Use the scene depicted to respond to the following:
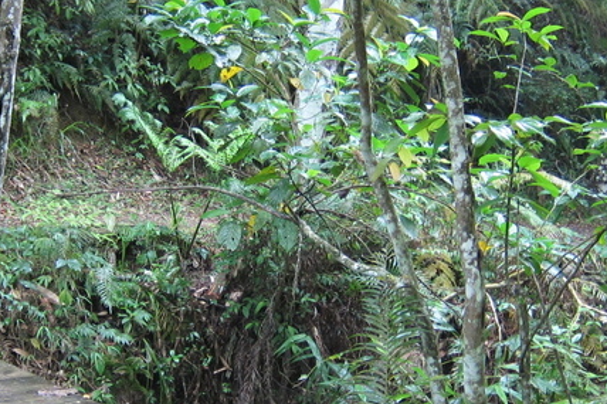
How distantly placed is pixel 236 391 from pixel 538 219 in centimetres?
244

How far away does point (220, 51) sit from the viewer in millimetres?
4999

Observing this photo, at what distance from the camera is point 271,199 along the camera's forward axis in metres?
4.82

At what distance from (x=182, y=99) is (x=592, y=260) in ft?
18.0

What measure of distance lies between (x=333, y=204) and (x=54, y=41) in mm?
4915

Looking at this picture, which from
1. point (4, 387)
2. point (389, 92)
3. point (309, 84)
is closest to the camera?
point (4, 387)

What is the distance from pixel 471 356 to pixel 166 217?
4792 millimetres

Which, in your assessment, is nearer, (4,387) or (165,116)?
(4,387)

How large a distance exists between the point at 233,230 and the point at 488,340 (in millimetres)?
1580

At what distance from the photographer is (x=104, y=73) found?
31.8ft

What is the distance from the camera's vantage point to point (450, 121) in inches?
135

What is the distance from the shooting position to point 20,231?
6319mm

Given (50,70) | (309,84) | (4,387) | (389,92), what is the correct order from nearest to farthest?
(4,387), (389,92), (309,84), (50,70)

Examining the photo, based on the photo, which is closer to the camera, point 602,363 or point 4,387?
point 4,387

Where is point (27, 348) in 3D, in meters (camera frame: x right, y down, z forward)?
(-1.68, 0.89, 5.76)

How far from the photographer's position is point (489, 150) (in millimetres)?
3986

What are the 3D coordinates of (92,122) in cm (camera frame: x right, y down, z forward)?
(-216, -81, 980)

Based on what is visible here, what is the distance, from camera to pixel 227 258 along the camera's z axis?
229 inches

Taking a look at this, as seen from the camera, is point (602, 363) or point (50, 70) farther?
point (50, 70)

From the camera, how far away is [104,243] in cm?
651

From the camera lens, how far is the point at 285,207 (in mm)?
4708

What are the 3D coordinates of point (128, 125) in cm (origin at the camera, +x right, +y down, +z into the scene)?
(-178, -77, 974)

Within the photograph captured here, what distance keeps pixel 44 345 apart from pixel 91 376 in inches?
14.3
